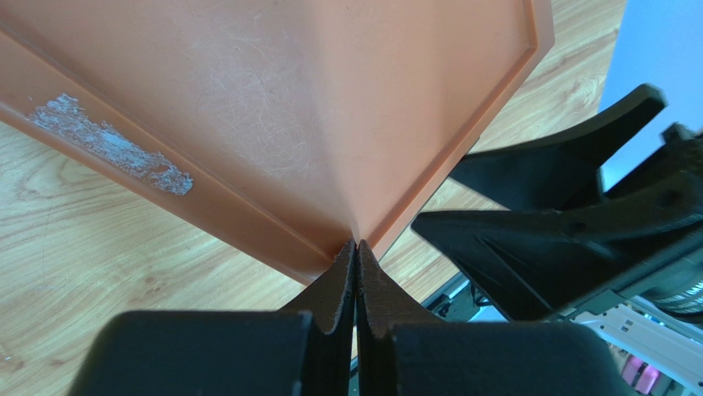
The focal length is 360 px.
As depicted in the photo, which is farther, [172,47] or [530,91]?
[530,91]

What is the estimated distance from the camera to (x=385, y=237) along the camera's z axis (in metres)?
0.153

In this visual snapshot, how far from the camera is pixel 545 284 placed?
0.172 m

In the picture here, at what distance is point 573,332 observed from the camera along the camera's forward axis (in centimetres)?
3.3

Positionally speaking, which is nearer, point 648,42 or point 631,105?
point 631,105

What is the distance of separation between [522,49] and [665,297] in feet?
0.435

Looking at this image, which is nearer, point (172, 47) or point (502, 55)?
point (172, 47)

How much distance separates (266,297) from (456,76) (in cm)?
26.5

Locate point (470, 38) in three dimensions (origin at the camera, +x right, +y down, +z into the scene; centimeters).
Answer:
(4.6, -6.5, 14.1)

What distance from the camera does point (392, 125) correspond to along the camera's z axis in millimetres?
138

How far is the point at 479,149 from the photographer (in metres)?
0.440

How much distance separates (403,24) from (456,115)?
51 mm

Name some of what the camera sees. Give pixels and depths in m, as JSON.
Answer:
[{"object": "orange box", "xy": [289, 99], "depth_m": 0.108}]

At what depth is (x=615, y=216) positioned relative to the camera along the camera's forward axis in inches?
5.43

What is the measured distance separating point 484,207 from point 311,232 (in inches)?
16.87

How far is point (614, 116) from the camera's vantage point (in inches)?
7.33

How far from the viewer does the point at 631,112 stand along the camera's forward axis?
18.0cm

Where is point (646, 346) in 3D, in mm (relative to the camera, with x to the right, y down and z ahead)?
(390, 195, 475)
